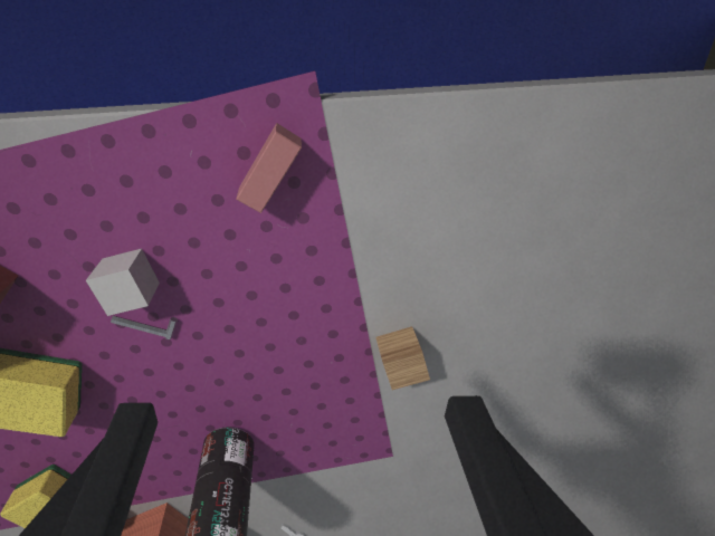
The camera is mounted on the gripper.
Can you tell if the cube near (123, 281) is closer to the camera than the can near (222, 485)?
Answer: Yes.
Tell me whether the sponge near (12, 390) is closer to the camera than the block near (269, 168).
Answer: No.
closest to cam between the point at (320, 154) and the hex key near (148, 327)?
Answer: point at (320, 154)
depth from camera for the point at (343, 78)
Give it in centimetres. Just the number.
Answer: 89.9
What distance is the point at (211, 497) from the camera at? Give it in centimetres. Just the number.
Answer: 36.9
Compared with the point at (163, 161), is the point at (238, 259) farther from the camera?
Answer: Yes.
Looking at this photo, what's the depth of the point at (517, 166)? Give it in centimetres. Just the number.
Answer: 34.1
